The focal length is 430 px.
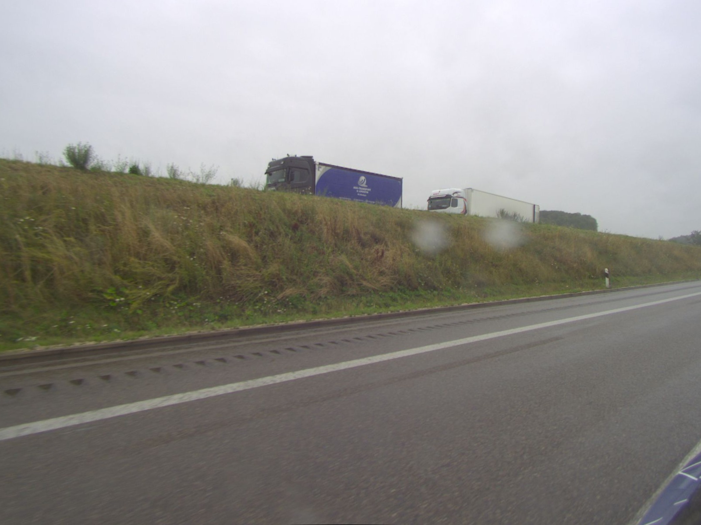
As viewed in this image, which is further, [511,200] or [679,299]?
[511,200]

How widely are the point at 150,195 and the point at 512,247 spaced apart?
63.5 feet

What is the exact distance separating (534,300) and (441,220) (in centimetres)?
978

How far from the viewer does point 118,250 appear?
34.6ft

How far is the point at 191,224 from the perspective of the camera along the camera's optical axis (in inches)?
512

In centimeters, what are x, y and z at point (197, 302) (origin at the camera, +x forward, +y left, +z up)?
(1102, 390, -97)

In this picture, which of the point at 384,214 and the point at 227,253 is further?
the point at 384,214

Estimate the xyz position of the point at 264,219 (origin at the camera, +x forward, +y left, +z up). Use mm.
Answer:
(15207, 3031, 1450)

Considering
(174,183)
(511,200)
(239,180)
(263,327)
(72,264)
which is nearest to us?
(263,327)

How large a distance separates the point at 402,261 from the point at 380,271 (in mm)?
957

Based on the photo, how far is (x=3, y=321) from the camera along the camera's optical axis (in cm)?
822

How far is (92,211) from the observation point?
36.4ft

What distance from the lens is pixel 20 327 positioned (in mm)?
8356

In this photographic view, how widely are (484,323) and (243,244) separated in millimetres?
6954

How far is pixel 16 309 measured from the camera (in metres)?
8.66

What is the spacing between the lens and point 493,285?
20261 mm

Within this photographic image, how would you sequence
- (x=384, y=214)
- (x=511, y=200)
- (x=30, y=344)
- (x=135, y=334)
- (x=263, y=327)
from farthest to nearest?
(x=511, y=200) > (x=384, y=214) > (x=263, y=327) > (x=135, y=334) > (x=30, y=344)

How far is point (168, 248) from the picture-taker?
37.7 ft

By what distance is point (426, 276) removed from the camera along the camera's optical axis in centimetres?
1756

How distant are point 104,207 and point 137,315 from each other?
3.64 m

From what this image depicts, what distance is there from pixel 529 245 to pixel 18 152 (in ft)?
84.6

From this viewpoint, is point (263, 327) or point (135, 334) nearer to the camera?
point (135, 334)

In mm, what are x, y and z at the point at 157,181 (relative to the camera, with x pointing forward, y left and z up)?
(15574, 6986, 2807)
